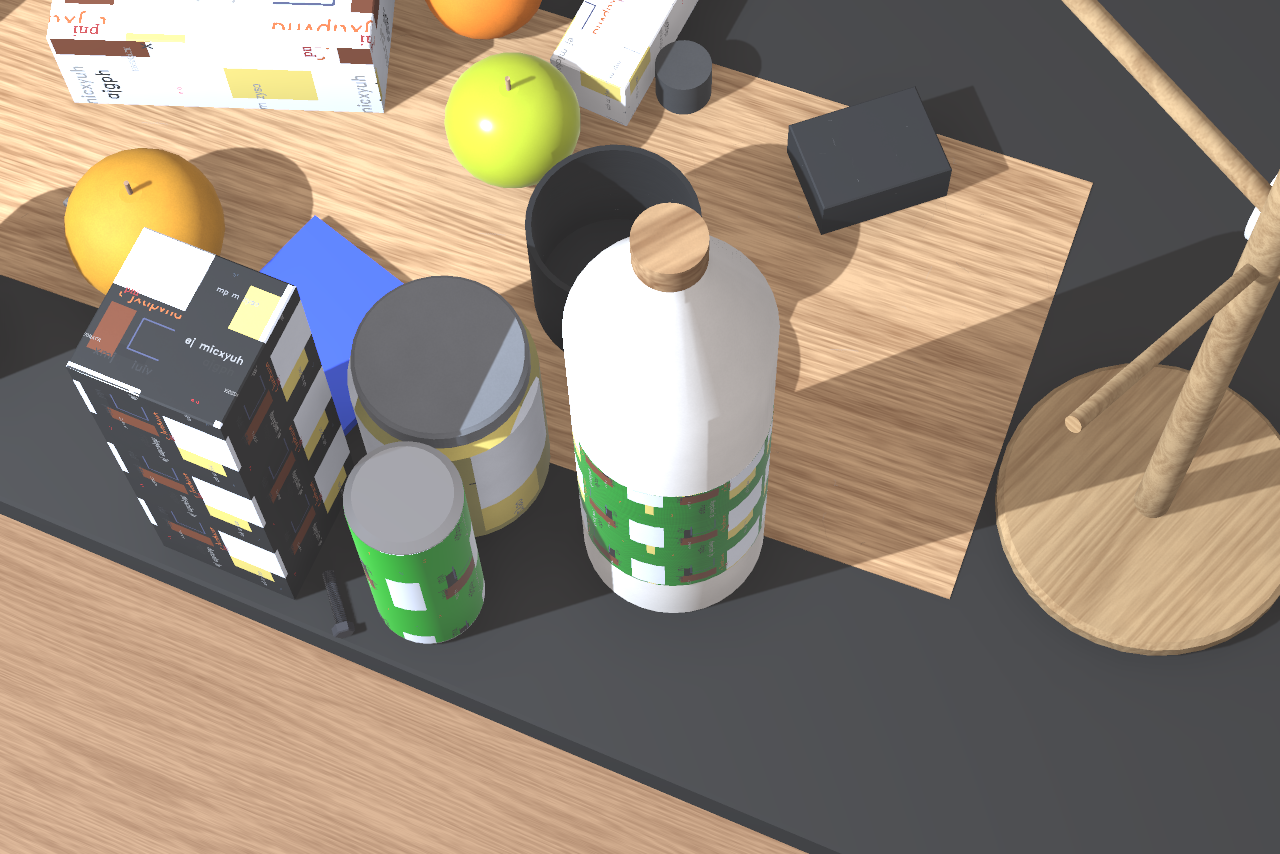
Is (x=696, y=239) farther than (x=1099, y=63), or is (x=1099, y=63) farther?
(x=1099, y=63)

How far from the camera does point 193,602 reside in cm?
208.9

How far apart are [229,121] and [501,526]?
0.897 feet

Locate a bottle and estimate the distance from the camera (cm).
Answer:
(672, 410), 101.6 cm

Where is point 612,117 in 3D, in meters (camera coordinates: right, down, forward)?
(-0.014, -0.161, 1.336)

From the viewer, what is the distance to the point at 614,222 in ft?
4.306

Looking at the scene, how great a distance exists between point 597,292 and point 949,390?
12.49 inches

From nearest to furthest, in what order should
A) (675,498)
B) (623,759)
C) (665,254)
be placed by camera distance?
(665,254) < (675,498) < (623,759)

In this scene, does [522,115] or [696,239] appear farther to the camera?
[522,115]

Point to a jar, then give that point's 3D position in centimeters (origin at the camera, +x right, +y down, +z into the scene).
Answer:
(456,390), at (-8.2, -1.6, 114.5)

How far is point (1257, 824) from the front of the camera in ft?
3.909

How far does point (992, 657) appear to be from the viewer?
1.225 m

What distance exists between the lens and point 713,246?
1010mm

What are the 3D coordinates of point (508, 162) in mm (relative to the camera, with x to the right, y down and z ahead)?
(-65, -132, 1280)

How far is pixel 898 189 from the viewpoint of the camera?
1293 mm

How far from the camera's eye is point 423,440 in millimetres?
1141

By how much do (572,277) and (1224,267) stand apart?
33.0 cm

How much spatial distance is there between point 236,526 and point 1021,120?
46.5cm

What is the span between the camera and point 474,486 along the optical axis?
118.6 cm
